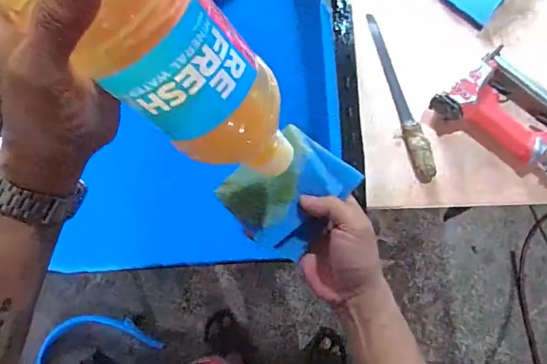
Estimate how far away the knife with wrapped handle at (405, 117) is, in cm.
68.8
